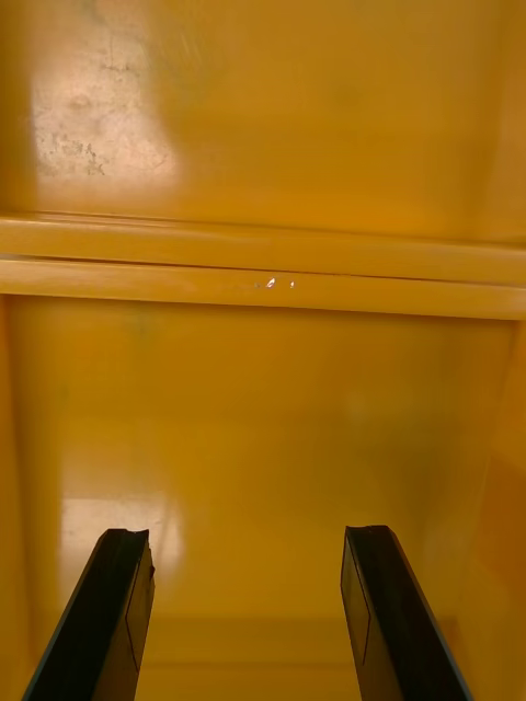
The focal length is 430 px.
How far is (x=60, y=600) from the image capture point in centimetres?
29.1

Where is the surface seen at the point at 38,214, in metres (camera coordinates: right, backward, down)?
(-0.117, -0.234, -0.069)

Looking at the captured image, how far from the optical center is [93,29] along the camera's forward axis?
0.214 meters

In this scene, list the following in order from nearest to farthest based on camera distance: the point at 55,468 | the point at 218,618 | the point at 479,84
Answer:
the point at 479,84
the point at 55,468
the point at 218,618

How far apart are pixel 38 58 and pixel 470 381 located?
0.987ft

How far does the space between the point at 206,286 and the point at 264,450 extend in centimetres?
12.9

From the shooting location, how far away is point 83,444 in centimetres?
26.5

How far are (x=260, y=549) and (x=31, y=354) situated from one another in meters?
0.192

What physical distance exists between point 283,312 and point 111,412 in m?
0.120

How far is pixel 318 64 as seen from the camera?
0.729 feet

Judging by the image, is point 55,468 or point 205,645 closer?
point 55,468

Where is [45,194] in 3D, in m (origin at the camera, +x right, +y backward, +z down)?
(-0.112, -0.232, -0.079)

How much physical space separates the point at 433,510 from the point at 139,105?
0.994 ft

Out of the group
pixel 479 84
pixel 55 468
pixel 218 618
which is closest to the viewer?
pixel 479 84

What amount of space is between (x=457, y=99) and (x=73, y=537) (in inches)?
13.69

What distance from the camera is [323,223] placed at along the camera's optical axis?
0.241 meters

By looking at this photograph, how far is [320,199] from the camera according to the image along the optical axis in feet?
0.780

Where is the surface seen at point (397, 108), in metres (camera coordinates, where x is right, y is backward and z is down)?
(0.077, -0.229, -0.124)

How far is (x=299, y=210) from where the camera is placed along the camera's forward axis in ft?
0.783

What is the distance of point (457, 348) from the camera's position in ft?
0.853

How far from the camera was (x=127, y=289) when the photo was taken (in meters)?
0.183

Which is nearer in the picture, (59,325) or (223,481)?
(59,325)

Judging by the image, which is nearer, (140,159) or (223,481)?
(140,159)
